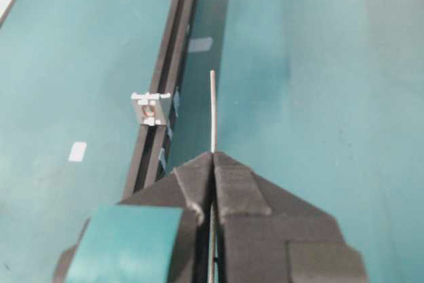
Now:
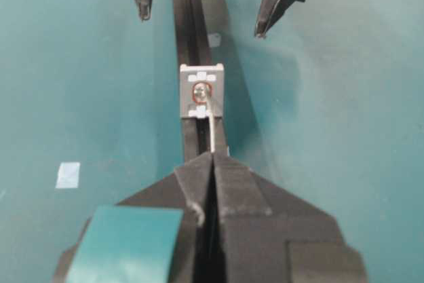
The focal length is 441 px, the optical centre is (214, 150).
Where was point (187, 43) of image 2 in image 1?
[165, 59]
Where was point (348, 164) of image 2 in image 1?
[270, 159]
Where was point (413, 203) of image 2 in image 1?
[306, 194]
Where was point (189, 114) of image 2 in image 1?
[144, 122]
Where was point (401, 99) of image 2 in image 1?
[339, 105]
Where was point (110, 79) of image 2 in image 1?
[120, 77]
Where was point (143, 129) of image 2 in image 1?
[132, 120]
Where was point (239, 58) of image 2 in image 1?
[221, 61]
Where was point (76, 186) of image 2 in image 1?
[81, 161]
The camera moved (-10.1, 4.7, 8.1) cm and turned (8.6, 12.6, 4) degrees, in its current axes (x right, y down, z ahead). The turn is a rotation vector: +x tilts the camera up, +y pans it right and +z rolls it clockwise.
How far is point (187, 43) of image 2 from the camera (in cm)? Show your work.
Same point in image 1: (165, 59)
Lens distortion: small
Without the rotation = (165, 59) rotated by (-8.6, -12.6, -4) degrees = (60, 131)
Shift in x = 60 − 187 = -127 px
Pixels from centre = 60 − 214 = -154 px
Depth = (focal length × move right − pixels from centre × move ahead) ÷ shift = (441 × (-10.1) − (-154) × 8.1) ÷ (-127) = (-4454.1 − (-1247.4)) ÷ (-127) = -3206.7 ÷ (-127) = 25.2 cm
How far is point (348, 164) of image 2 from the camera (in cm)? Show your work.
Same point in image 1: (270, 159)
Lens distortion: small
Without the rotation = (270, 159) rotated by (-8.6, -12.6, -4) degrees = (175, 225)
Shift in x = 175 − 348 = -173 px
Pixels from centre = 175 − 214 = -39 px
Depth = (focal length × move right − pixels from centre × move ahead) ÷ shift = (441 × (-10.1) − (-39) × 8.1) ÷ (-173) = (-4454.1 − (-315.9)) ÷ (-173) = -4138.2 ÷ (-173) = 23.9 cm
